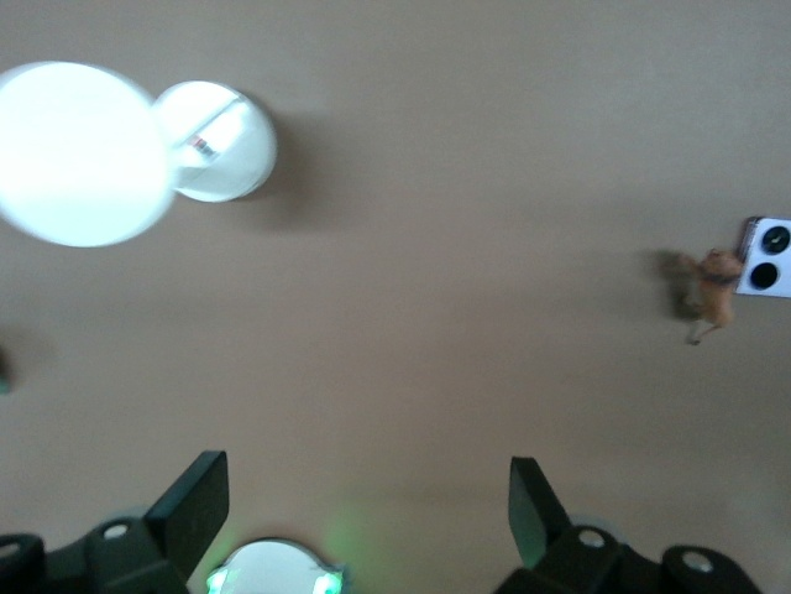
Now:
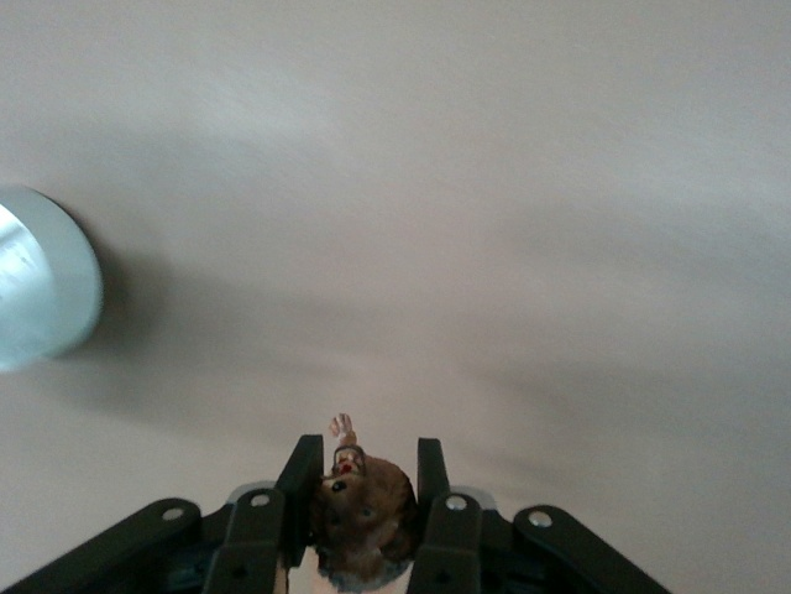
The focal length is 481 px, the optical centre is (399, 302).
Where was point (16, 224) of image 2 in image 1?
[233, 97]
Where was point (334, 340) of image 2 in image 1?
[431, 140]
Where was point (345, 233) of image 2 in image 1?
[430, 69]
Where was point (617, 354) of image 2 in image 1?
[595, 110]
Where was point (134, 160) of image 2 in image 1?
[292, 49]
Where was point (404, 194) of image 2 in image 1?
[462, 38]
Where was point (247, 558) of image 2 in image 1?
on the gripper
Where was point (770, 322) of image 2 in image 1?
[673, 71]
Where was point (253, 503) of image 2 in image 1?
on the gripper
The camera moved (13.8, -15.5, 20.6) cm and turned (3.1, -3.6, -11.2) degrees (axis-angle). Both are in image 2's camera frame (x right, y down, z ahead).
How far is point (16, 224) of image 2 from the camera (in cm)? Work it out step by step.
Same point in image 1: (233, 97)
Lens distortion: small
Without the rotation = (233, 97) rotated by (-3.1, 3.6, 11.2) degrees = (308, 106)
Disparity in x = 308 - 16 = 292 px
Pixels from centre = 308 - 399 = -91 px
Depth = (focal length × move right - pixels from centre × move ahead) / disparity = (481 × 13.8 - (-91) × 20.6) / 292 = (6637.8 - (-1874.6)) / 292 = 8512.4 / 292 = 29.2 cm
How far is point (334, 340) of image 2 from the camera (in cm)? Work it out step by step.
Same point in image 1: (431, 140)
Lens distortion: small
Without the rotation = (431, 140) rotated by (-3.1, 3.6, 11.2) degrees = (489, 179)
Disparity in y = 179 - 340 = -161 px
Pixels from centre = 179 - 302 = -123 px
Depth = (focal length × move down - pixels from centre × move ahead) / disparity = (481 × (-15.5) - (-123) × 20.6) / (-161) = (-7455.5 - (-2533.8)) / (-161) = -4921.7 / (-161) = 30.6 cm
